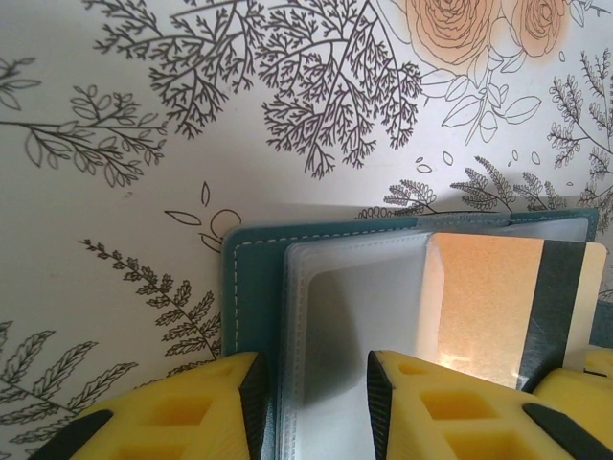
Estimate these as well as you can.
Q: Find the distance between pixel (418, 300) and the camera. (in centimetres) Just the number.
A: 11.4
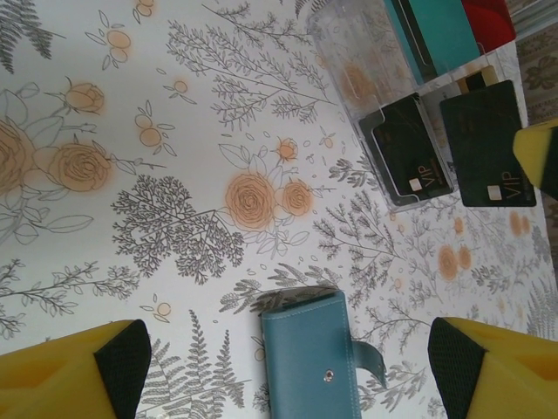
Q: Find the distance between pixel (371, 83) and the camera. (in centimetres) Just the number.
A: 34.9
